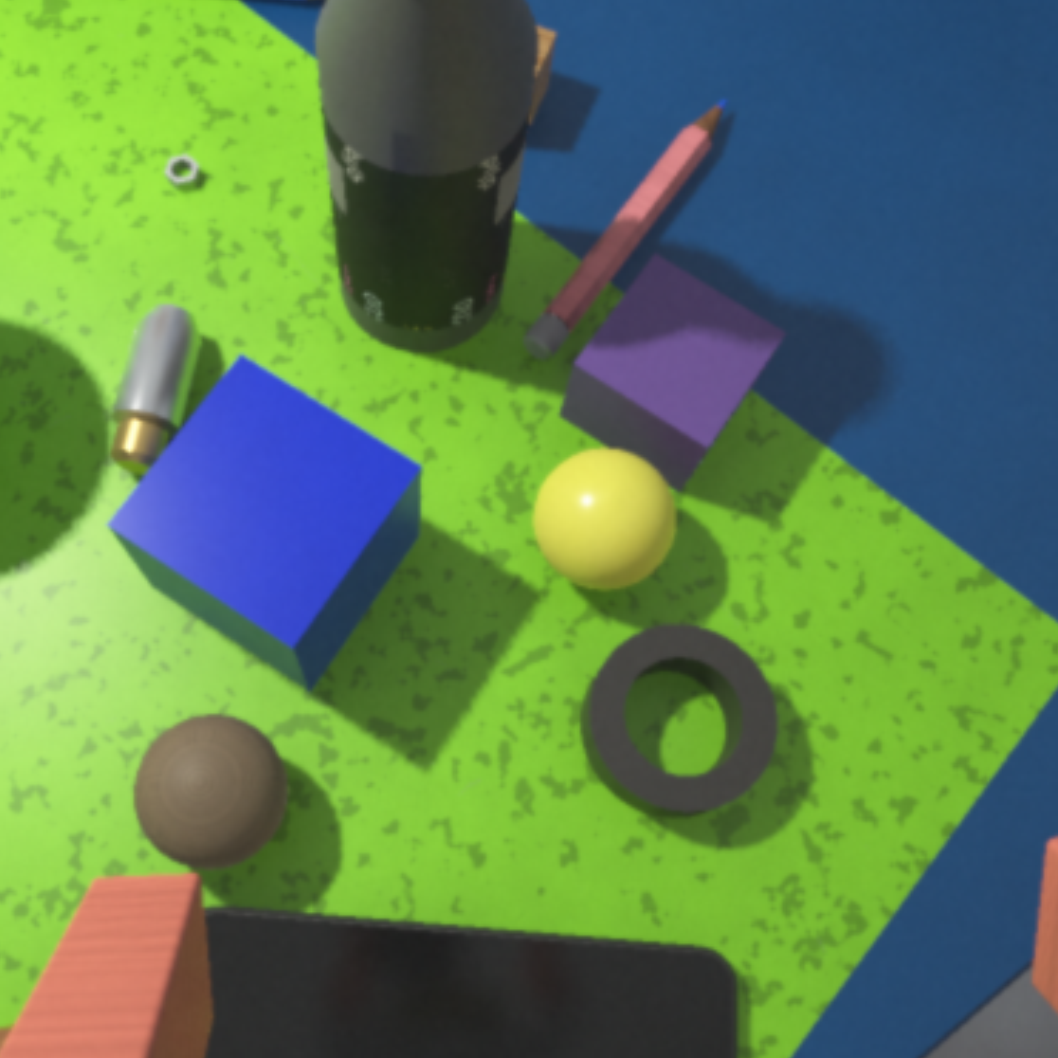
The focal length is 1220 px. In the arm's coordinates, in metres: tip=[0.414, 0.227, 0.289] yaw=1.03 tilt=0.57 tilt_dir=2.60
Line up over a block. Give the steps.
Block: at (274, 521)
Spot straight below the gripper: (479, 934)
Gap right in the picture: about -0.048 m
Gap up in the picture: about 0.099 m
Picture right, in the arm's axes = (cos(yaw), sin(yaw)) = (cos(1.03), sin(1.03)) = (0.515, 0.857)
Picture up, in the arm's axes = (-sin(yaw), cos(yaw)) = (-0.857, 0.515)
Move = gap right * picture right + gap up * picture up = -0.048 * (0.515, 0.857) + 0.099 * (-0.857, 0.515) = (-0.110, 0.010) m
Target = tip + move = (0.414, 0.227) + (-0.110, 0.010) = (0.304, 0.237) m
Length of the move = sqrt((-0.110)^2 + 0.010^2) = 0.110 m
Lined up to begin with (within 0.02 m)? 0.110 >= 0.02, so no
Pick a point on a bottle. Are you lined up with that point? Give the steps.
Bottle: at (425, 98)
Spot straight below the gripper: (479, 934)
Gap right in the picture: about -0.008 m
Gap up in the picture: about 0.177 m
Picture right, in the arm's axes = (cos(yaw), sin(yaw)) = (cos(1.03), sin(1.03)) = (0.515, 0.857)
Picture up, in the arm's axes = (-sin(yaw), cos(yaw)) = (-0.857, 0.515)
Move = gap right * picture right + gap up * picture up = -0.008 * (0.515, 0.857) + 0.177 * (-0.857, 0.515) = (-0.156, 0.084) m
Target = tip + move = (0.414, 0.227) + (-0.156, 0.084) = (0.258, 0.311) m
Length of the move = sqrt((-0.156)^2 + 0.084^2) = 0.177 m
Lined up (within 0.02 m)? 0.177 >= 0.02, so no
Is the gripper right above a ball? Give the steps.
Ball: at (211, 792)
Spot straight below the gripper: (479, 934)
Gap right in the picture: about -0.065 m
Gap up in the picture: about 0.037 m
Picture right, in the arm's axes = (cos(yaw), sin(yaw)) = (cos(1.03), sin(1.03)) = (0.515, 0.857)
Picture up, in the arm's axes = (-sin(yaw), cos(yaw)) = (-0.857, 0.515)
Move = gap right * picture right + gap up * picture up = -0.065 * (0.515, 0.857) + 0.037 * (-0.857, 0.515) = (-0.065, -0.037) m
Target = tip + move = (0.414, 0.227) + (-0.065, -0.037) = (0.349, 0.190) m
Length of the move = sqrt((-0.065)^2 + (-0.037)^2) = 0.075 m
Lined up (within 0.02 m)? 0.075 >= 0.02, so no
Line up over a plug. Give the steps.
Plug: at (155, 385)
Spot straight below the gripper: (479, 934)
Gap right in the picture: about -0.086 m
Gap up in the picture: about 0.156 m
Picture right, in the arm's axes = (cos(yaw), sin(yaw)) = (cos(1.03), sin(1.03)) = (0.515, 0.857)
Picture up, in the arm's axes = (-sin(yaw), cos(yaw)) = (-0.857, 0.515)
Move = gap right * picture right + gap up * picture up = -0.086 * (0.515, 0.857) + 0.156 * (-0.857, 0.515) = (-0.178, 0.007) m
Target = tip + move = (0.414, 0.227) + (-0.178, 0.007) = (0.236, 0.234) m
Length of the move = sqrt((-0.178)^2 + 0.007^2) = 0.178 m
Lined up to begin with (within 0.02 m)? 0.178 >= 0.02, so no
